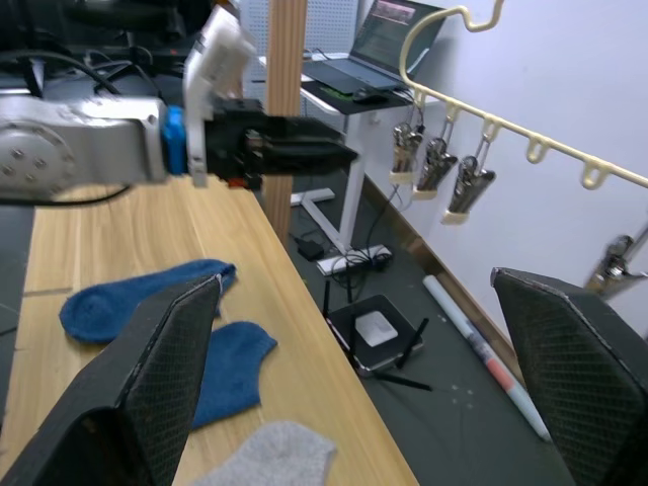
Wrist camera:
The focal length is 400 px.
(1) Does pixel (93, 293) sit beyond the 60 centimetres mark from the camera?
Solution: No
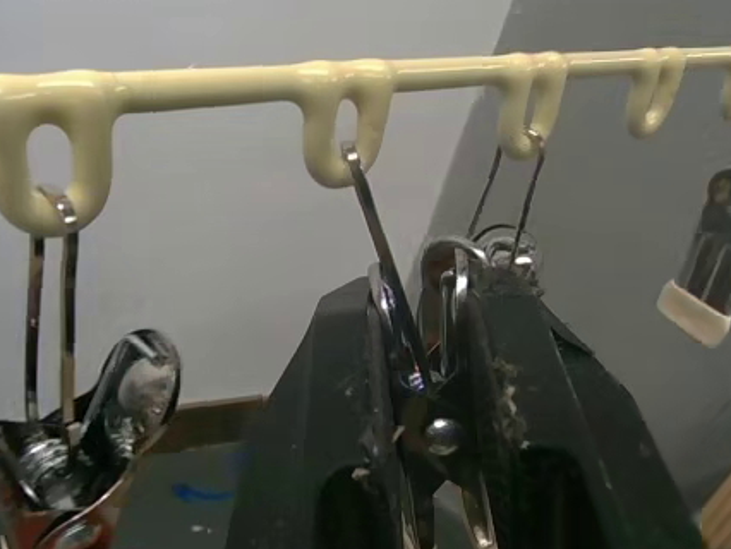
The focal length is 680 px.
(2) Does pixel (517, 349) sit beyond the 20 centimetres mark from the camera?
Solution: No
